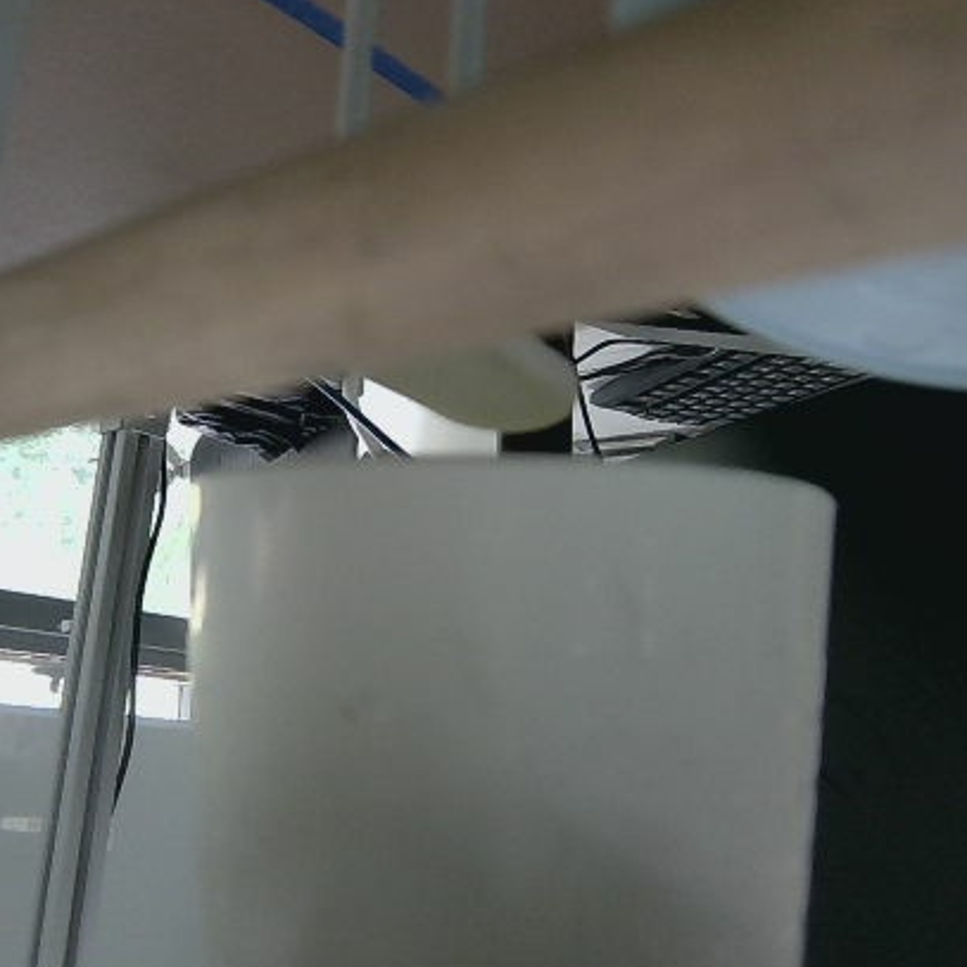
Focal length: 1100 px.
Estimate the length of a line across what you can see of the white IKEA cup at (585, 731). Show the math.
Actual span ≈ 5.6 cm
Endpoints: (198, 731), (818, 731)
Span in the image = 818 − 198 = 620 px
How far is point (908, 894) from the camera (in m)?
0.398
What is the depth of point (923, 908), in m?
0.392
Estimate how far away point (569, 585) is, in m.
0.083
